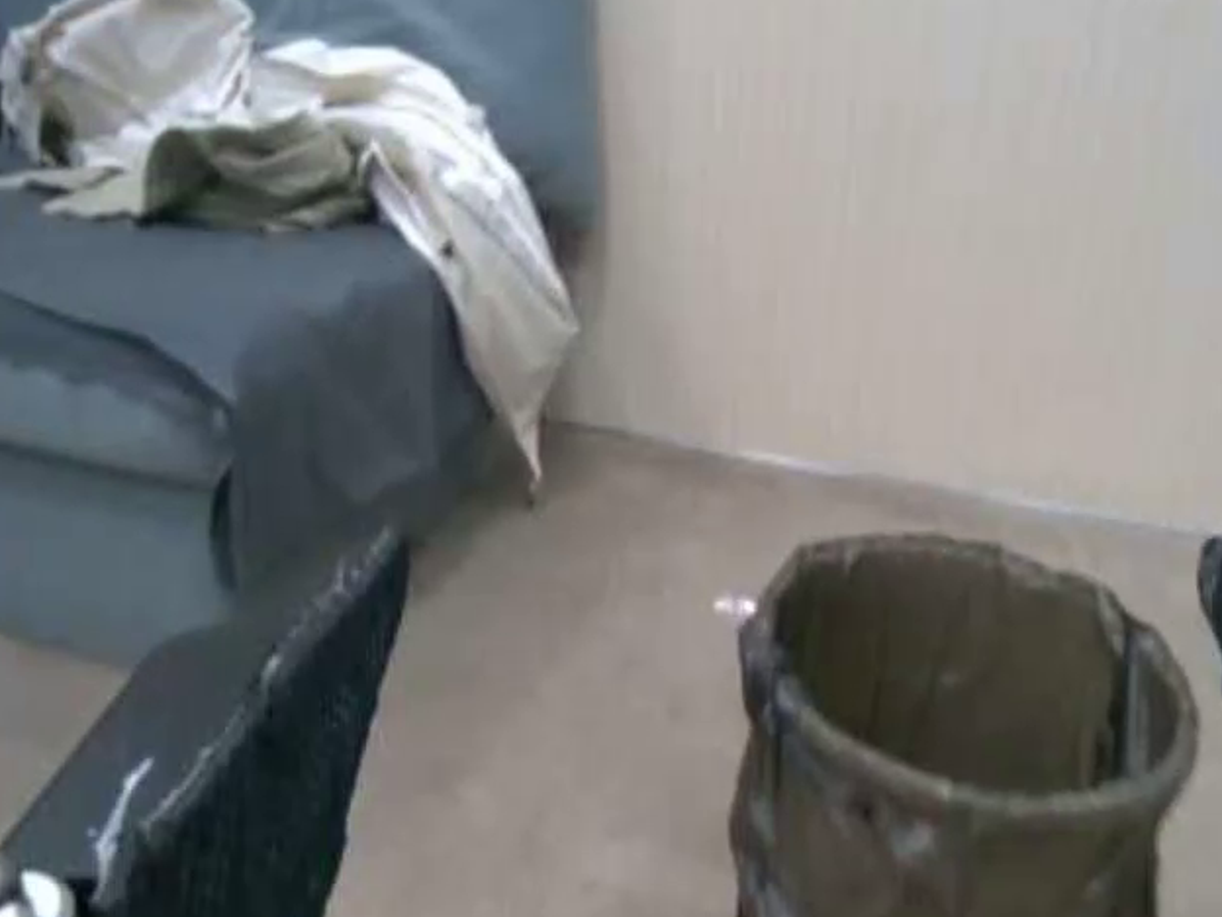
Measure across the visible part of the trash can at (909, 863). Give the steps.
True size ≈ 23.0 cm
Edges: (733, 856), (1158, 875)
Size in pixels = √((1158 - 733)² + (875 - 856)²) = 425 px
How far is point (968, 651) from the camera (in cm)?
64.6
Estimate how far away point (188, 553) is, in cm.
84.7
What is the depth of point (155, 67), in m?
1.21
